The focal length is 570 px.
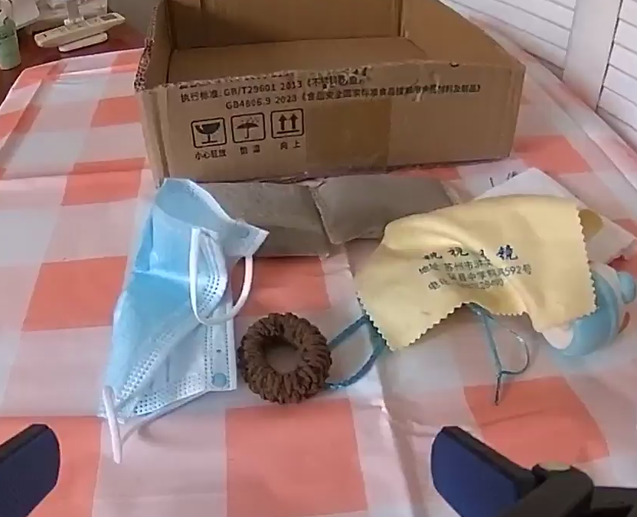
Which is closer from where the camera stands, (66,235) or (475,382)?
(475,382)

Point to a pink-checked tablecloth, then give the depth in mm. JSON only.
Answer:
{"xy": [299, 471], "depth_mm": 220}

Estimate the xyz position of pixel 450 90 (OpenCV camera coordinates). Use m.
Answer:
(0.087, -0.108, 0.352)

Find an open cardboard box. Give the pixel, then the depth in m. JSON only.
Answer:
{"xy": [330, 119], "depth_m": 0.351}

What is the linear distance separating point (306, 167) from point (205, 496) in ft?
0.740

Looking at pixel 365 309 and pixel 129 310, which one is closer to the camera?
pixel 129 310

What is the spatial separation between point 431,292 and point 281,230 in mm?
95

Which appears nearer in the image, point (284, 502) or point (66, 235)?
point (284, 502)

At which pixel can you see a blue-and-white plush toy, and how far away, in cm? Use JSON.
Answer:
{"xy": [598, 318], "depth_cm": 24.6}

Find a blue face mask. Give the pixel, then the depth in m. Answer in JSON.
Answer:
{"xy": [177, 310], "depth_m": 0.267}

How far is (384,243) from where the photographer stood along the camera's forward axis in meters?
0.320

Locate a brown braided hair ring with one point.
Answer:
(284, 356)

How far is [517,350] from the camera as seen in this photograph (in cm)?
27.2

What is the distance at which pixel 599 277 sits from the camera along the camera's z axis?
0.252 m

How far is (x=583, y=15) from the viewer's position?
19.71 inches

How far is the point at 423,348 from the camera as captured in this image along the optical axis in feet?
0.891

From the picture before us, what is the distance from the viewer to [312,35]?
551mm

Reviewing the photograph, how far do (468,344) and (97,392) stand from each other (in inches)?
7.12

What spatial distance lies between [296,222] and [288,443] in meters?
0.136

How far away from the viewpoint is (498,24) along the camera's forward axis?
65.1cm

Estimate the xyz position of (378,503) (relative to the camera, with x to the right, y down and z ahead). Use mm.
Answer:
(26, 95, 209)

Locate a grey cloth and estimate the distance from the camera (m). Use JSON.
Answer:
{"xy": [330, 219], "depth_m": 0.332}

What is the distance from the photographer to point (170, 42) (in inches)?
20.42
